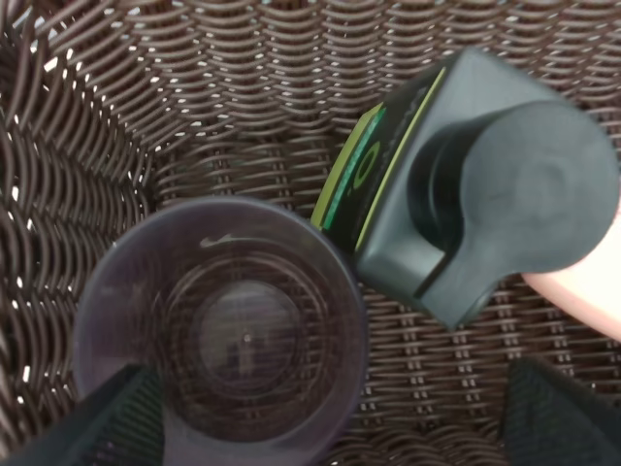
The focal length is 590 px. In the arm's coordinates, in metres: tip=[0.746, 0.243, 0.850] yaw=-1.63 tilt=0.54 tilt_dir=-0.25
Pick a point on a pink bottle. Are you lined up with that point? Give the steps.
Pink bottle: at (582, 296)
Spot straight below the gripper: (293, 348)
Error right in the picture: about 0.097 m
Error up in the picture: about 0.018 m
Picture right, in the arm's axes = (cos(yaw), sin(yaw)) = (cos(-1.63), sin(-1.63)) = (-0.059, -0.998)
Picture up, in the arm's axes = (-sin(yaw), cos(yaw)) = (0.998, -0.059)
Move = error right * picture right + error up * picture up = 0.097 * (-0.059, -0.998) + 0.018 * (0.998, -0.059) = (0.012, -0.098) m
Goal = tip + move = (0.746, 0.243) + (0.012, -0.098) = (0.758, 0.145) m
Length of the move = sqrt(0.012^2 + (-0.098)^2) = 0.099 m
Lined up (within 0.02 m)? 0.099 >= 0.02, so no
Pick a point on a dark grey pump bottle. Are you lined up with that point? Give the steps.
Dark grey pump bottle: at (466, 185)
Spot straight below the gripper: (293, 348)
Error right in the picture: about 0.022 m
Error up in the picture: about 0.036 m
Picture right, in the arm's axes = (cos(yaw), sin(yaw)) = (cos(-1.63), sin(-1.63)) = (-0.059, -0.998)
Picture up, in the arm's axes = (-sin(yaw), cos(yaw)) = (0.998, -0.059)
Move = error right * picture right + error up * picture up = 0.022 * (-0.059, -0.998) + 0.036 * (0.998, -0.059) = (0.035, -0.024) m
Goal = tip + move = (0.746, 0.243) + (0.035, -0.024) = (0.781, 0.219) m
Length of the move = sqrt(0.035^2 + (-0.024)^2) = 0.042 m
Lined up (within 0.02 m)? 0.042 >= 0.02, so no
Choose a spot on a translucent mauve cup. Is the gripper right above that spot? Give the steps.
Translucent mauve cup: at (218, 331)
Spot straight below the gripper: (293, 348)
Error right in the picture: about -0.028 m
Error up in the picture: about 0.006 m
Picture right, in the arm's axes = (cos(yaw), sin(yaw)) = (cos(-1.63), sin(-1.63)) = (-0.059, -0.998)
Picture up, in the arm's axes = (-sin(yaw), cos(yaw)) = (0.998, -0.059)
Move = error right * picture right + error up * picture up = -0.028 * (-0.059, -0.998) + 0.006 * (0.998, -0.059) = (0.008, 0.028) m
Goal = tip + move = (0.746, 0.243) + (0.008, 0.028) = (0.754, 0.271) m
Length of the move = sqrt(0.008^2 + 0.028^2) = 0.029 m
Lined up (within 0.02 m)? 0.029 >= 0.02, so no
